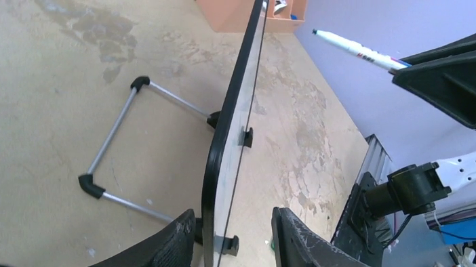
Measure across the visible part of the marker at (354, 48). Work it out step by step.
True size ≈ 8.0 cm
Opposite edges: (313, 32), (401, 68)
Size in pixels = √((401 − 313)² + (68 − 32)²) = 95 px
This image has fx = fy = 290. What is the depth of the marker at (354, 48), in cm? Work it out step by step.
Distance = focal length × true size ÷ size in pixels = 290 × 8.0 ÷ 95 = 24.4 cm
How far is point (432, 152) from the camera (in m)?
0.781
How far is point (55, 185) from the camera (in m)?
0.242
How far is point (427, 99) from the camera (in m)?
0.246
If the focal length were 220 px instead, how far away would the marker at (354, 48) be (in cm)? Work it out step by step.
Distance = focal length × true size ÷ size in pixels = 220 × 8.0 ÷ 95 = 18.5 cm
